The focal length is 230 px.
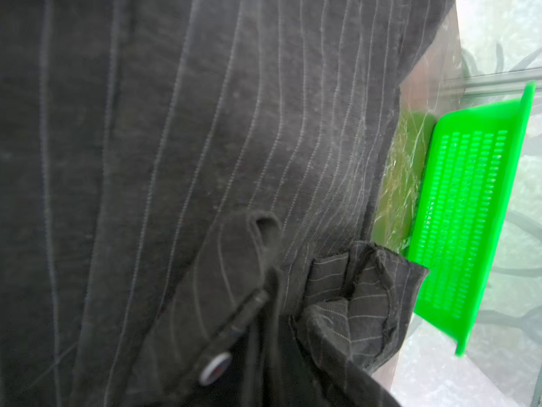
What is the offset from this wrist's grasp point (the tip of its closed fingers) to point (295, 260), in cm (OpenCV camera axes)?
(1.7, -2.1, 3.5)

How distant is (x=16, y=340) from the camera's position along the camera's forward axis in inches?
2.09

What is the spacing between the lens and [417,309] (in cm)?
37.6

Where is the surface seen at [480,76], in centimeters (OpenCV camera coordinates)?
(45.8, -26.1, 51.2)

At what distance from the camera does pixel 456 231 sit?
33.3 cm

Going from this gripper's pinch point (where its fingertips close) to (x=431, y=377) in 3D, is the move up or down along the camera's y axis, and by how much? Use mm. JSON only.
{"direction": "down", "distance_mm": 325}

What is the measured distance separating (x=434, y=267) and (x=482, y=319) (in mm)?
279

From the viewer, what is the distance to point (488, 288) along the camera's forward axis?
1.619 feet

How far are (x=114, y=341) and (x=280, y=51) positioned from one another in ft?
0.330

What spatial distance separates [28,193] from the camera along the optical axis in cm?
4.8

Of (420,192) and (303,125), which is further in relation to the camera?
(420,192)

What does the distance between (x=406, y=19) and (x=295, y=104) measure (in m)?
0.119

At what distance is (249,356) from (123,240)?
0.150 feet

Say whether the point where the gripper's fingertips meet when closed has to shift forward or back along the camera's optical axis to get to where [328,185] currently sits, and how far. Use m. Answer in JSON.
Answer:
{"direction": "forward", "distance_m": 0.021}

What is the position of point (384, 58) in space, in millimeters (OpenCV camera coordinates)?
(63, -75, 129)

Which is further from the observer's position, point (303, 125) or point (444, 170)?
point (444, 170)

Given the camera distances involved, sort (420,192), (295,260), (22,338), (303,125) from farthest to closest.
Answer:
(420,192) → (295,260) → (303,125) → (22,338)

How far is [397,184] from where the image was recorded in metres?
0.292

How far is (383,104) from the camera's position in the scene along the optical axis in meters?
0.143

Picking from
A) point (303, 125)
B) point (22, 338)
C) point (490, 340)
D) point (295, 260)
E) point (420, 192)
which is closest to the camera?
point (22, 338)

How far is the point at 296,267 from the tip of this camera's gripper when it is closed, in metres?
0.046

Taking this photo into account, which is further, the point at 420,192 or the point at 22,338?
the point at 420,192

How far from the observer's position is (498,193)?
0.297m

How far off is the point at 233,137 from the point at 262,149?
0.012 m

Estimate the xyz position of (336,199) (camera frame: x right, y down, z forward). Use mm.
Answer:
(37, -2, 131)

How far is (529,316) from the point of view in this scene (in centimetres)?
45.3

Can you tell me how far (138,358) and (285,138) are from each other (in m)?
0.085
